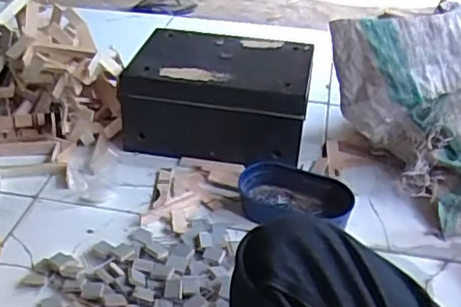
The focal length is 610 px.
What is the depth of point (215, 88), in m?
0.93
